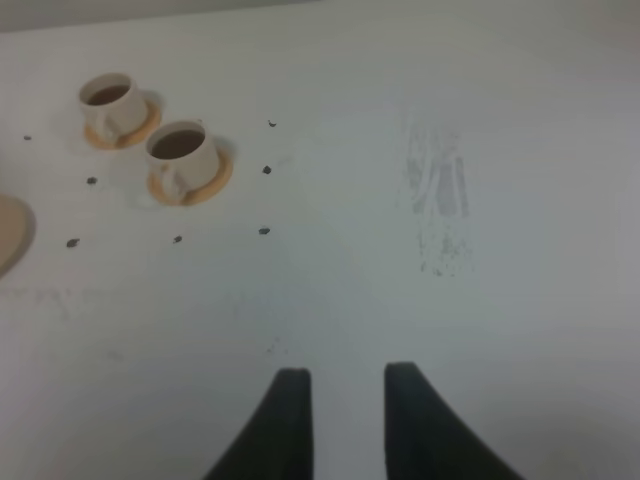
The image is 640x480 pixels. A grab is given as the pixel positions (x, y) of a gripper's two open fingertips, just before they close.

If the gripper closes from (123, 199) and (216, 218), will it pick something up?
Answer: No

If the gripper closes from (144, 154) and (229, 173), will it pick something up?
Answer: Yes

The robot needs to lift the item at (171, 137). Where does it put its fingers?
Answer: [[139, 190], [231, 144]]

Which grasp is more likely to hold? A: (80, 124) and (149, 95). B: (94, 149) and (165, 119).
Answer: A

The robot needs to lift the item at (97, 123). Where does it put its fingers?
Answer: [[86, 135], [154, 106]]

